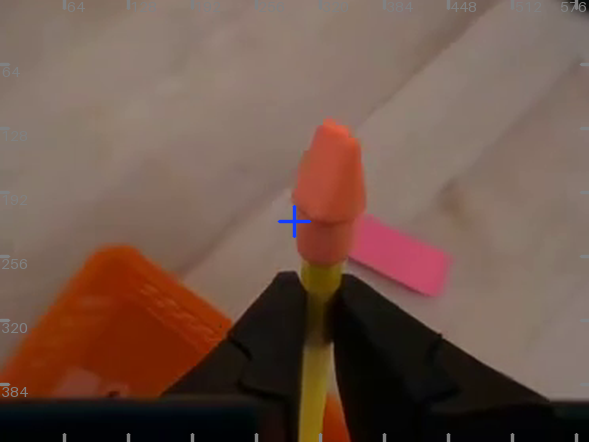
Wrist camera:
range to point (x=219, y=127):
21.3 cm.
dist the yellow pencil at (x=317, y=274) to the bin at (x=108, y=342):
12.9 cm.
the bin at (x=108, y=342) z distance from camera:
19.4 cm.
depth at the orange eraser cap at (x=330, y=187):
8.8 cm.
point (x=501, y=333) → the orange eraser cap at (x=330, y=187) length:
21.2 cm.
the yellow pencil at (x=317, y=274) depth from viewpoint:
9.5 cm.
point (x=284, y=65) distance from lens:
22.4 cm.
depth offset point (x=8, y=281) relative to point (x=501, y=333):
-8.0 cm.
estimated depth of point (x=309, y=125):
22.8 cm.
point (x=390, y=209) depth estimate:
24.2 cm.
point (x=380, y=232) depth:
23.4 cm.
